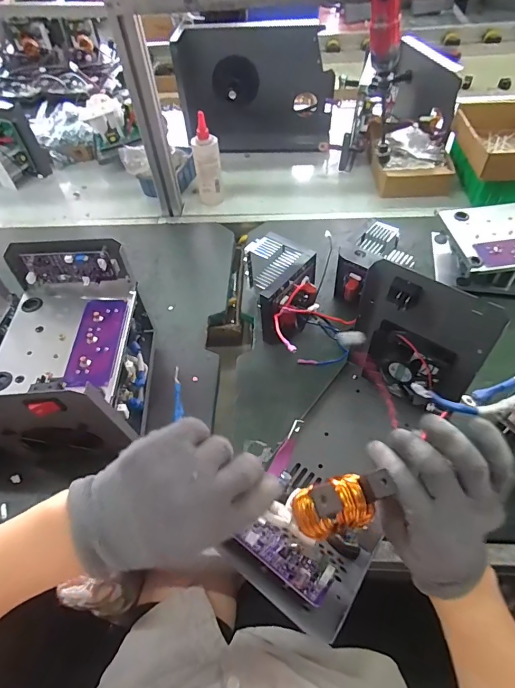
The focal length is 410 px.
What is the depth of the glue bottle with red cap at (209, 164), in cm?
83.8
